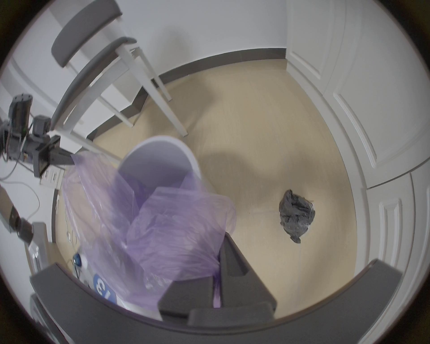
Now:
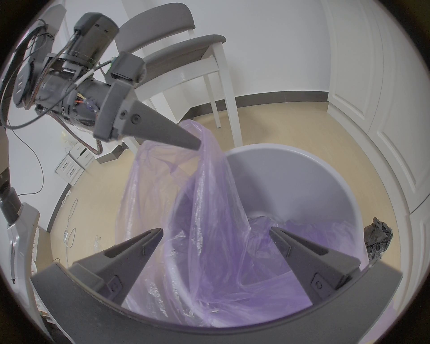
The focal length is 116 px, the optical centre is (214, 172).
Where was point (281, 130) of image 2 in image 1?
[227, 95]
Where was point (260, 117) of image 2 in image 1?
[210, 83]
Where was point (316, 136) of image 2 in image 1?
[264, 97]
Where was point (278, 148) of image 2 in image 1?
[160, 140]
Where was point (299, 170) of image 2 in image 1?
[180, 154]
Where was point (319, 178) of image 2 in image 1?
[188, 161]
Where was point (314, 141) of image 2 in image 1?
[260, 103]
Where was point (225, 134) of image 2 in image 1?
[175, 107]
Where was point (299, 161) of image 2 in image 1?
[175, 148]
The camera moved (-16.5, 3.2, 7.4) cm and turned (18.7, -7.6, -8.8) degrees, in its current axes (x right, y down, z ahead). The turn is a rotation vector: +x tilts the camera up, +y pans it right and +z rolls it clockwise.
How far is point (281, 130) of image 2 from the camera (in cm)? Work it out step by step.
Match in image 1: (227, 95)
Lens distortion: too large to triangulate
Estimated depth ≈ 55.2 cm
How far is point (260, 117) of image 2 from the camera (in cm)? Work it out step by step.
Match in image 1: (210, 83)
Lens distortion: too large to triangulate
Estimated depth ≈ 68.5 cm
